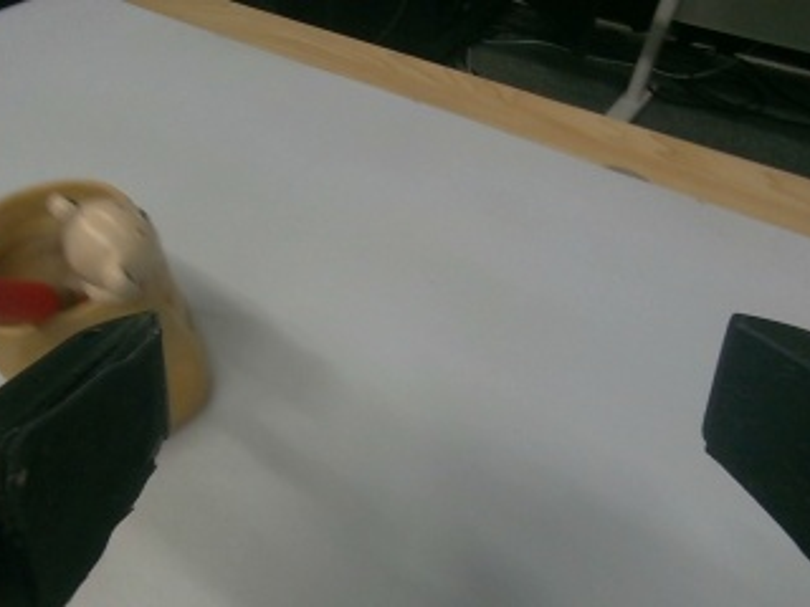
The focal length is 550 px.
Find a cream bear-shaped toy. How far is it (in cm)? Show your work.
Location: (112, 256)
Edges: (96, 201), (127, 300)
Span in the image = √((127 − 96)² + (300 − 201)²) = 104 px
Actual span ≈ 3.1 cm
Distance = focal length × actual span / span in the image = 550 × 3.1 / 104 = 16.4 cm
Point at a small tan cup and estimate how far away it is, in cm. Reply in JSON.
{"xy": [6, 244], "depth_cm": 20.8}
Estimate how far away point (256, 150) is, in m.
0.362
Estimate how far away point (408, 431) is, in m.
0.230
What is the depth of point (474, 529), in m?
0.204
